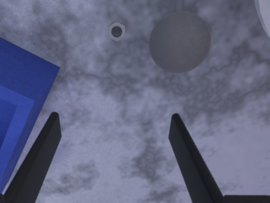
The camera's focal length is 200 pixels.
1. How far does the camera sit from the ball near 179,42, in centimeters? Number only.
12.9
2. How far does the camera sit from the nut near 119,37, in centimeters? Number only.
15.7
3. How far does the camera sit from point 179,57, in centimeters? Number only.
13.4
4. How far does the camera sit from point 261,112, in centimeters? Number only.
21.1
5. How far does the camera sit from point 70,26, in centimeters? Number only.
15.6
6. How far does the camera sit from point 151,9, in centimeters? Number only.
15.7
